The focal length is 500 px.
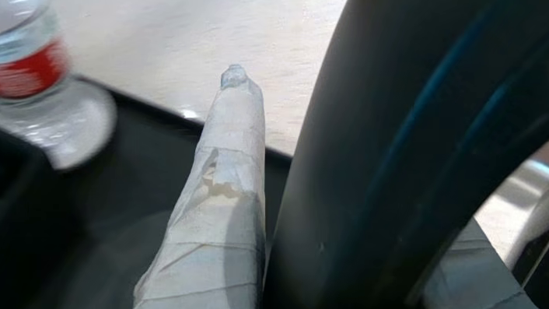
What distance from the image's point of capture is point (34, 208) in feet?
0.95

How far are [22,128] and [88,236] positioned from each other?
0.10m

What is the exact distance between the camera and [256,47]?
511mm

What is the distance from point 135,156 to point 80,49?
0.554 feet

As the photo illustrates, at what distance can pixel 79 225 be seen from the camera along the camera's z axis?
0.34 metres

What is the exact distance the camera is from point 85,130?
38.1 cm

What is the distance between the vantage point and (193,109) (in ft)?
1.47

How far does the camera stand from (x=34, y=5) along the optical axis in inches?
12.38

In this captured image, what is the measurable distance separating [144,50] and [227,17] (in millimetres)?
101

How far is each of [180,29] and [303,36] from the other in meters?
0.13

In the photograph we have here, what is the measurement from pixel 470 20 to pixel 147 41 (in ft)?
1.64

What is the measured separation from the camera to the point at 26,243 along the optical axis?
0.966ft

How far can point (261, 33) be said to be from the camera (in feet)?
1.73

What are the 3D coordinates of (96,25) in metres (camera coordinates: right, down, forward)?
(-0.190, -0.137, 0.530)

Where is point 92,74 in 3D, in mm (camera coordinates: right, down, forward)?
(-173, -76, 477)

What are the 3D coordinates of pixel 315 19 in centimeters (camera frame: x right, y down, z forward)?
(4.4, -14.6, 54.5)

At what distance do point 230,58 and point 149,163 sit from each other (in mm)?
154

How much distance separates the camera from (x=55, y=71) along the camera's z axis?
0.36 m
